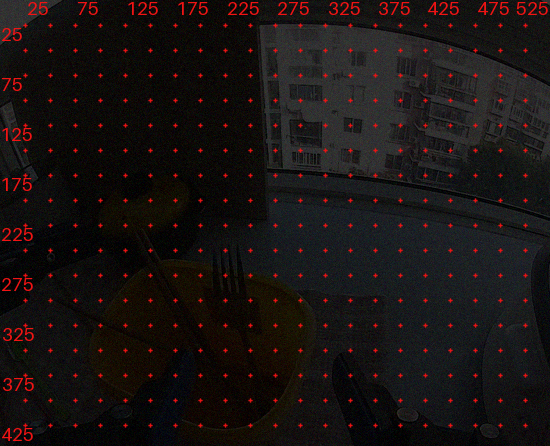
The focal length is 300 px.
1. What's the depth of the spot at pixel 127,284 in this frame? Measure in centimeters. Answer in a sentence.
The distance from the camera to the spot at pixel 127,284 comes out to 20.9 centimeters.
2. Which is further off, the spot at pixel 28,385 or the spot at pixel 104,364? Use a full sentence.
Between the spot at pixel 104,364 and the spot at pixel 28,385, the one that lies farther from the camera is the spot at pixel 28,385.
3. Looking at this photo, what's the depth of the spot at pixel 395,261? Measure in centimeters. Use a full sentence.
Looking through the camera, the spot at pixel 395,261 is about 41.4 centimeters away.
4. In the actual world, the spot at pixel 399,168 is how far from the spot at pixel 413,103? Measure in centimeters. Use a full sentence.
Measured point to point, the spot at pixel 399,168 and the spot at pixel 413,103 are 13.1 centimeters apart.
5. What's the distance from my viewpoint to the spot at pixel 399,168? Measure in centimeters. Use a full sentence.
From where the picture was taken, the spot at pixel 399,168 is about 52.5 centimeters away.
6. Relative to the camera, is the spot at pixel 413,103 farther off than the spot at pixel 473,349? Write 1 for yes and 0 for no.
1
